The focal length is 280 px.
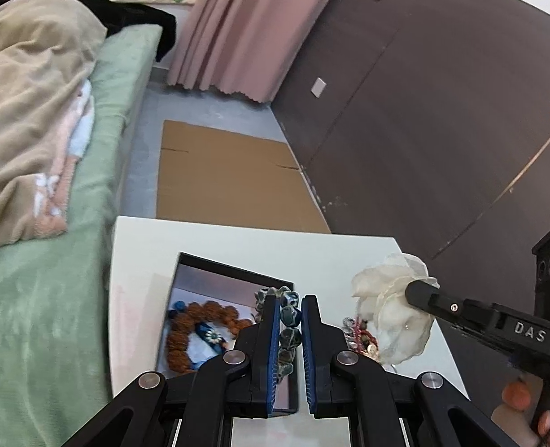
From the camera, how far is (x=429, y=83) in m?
0.739

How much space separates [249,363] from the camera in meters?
0.077

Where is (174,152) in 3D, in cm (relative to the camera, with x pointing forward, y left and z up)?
(107.7, 42.3, 29.6)

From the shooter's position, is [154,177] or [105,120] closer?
[105,120]

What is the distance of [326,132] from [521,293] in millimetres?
1038

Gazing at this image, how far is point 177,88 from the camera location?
145.4cm

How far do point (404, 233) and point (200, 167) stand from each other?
0.811m

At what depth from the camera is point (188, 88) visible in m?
1.405

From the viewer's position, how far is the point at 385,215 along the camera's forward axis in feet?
2.964

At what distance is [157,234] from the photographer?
28.2cm

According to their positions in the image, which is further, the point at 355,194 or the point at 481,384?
the point at 355,194

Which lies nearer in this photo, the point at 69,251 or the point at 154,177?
the point at 69,251

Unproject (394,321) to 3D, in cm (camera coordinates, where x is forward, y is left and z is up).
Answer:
(15.8, -7.6, -6.3)

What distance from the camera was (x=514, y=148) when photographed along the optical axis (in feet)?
1.643

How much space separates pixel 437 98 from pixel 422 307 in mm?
845

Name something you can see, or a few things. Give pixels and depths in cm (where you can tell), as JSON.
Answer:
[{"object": "dark wall panel", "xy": [443, 109], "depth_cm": 70.0}, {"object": "scrunchie", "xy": [390, 302], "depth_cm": 16.3}, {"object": "black-rimmed box", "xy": [235, 273], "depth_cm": 23.1}, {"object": "brown bead bracelet", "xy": [206, 315]}, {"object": "green sheet", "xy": [17, 302]}, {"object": "blue-green bead bracelet", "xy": [290, 321]}]

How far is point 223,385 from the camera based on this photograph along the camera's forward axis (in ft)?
0.221

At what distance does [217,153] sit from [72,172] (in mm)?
952
